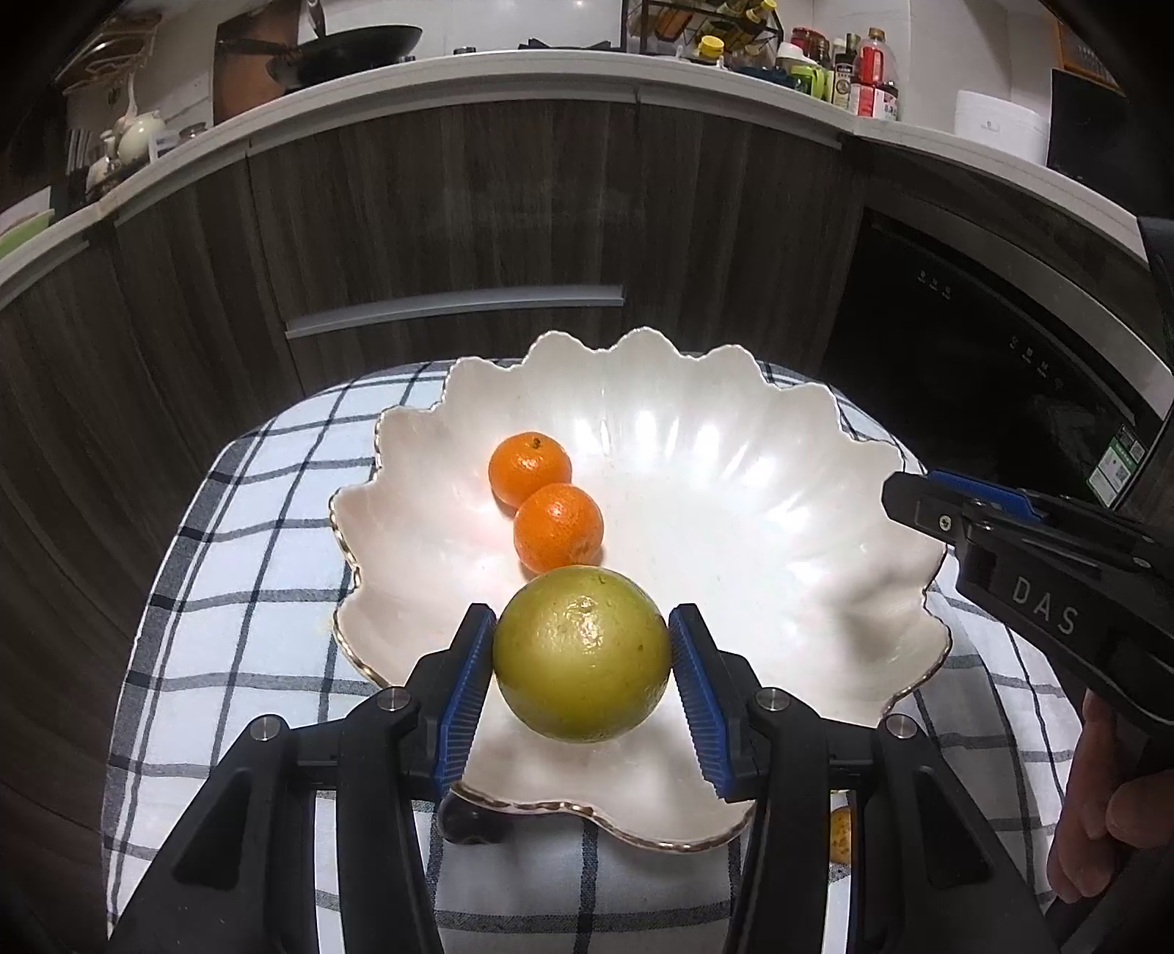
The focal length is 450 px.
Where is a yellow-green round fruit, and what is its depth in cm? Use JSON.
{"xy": [580, 641], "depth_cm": 9.5}
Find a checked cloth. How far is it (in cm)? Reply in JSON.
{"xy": [234, 641], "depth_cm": 18.3}
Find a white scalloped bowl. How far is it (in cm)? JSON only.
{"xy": [731, 488], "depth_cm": 27.0}
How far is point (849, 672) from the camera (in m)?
0.16
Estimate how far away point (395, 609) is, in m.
0.17
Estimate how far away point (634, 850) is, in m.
0.14
